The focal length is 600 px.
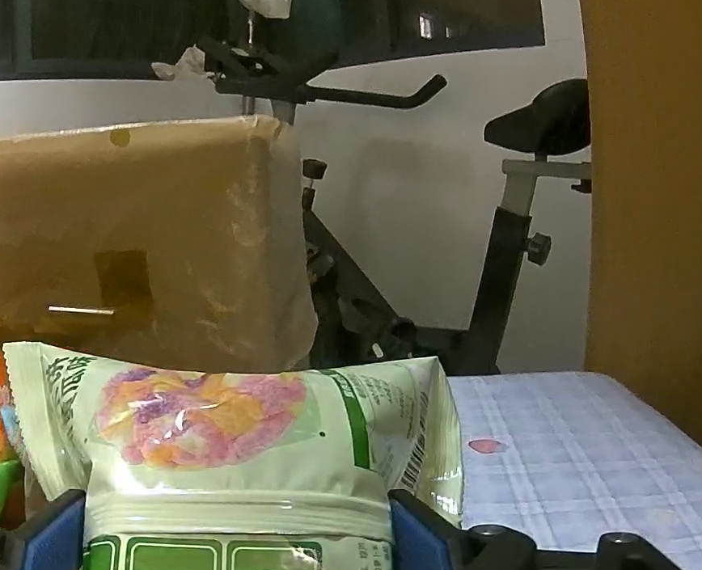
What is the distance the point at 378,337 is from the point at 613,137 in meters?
0.54

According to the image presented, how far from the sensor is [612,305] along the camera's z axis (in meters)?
0.63

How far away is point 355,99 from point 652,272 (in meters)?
0.99

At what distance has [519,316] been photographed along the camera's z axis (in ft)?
4.08

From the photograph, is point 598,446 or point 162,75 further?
point 162,75

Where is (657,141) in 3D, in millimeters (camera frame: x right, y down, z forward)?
(326, -154, 567)

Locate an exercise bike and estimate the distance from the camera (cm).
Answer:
(497, 289), 106.8 cm

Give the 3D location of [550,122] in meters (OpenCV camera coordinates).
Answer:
(0.316, -0.254, 0.890)

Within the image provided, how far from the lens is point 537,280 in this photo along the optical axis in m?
1.21

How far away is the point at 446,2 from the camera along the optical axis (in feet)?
4.59

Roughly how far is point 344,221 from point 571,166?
0.74 metres

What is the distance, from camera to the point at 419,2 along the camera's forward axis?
57.76 inches

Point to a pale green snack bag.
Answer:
[240,457]

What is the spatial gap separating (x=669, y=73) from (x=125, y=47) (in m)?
1.47

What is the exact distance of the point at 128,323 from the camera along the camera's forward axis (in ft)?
0.95

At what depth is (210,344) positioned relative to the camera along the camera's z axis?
0.961 ft

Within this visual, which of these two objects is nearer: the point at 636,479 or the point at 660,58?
the point at 636,479

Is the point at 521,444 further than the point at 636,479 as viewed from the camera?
Yes

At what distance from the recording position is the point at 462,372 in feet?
3.74
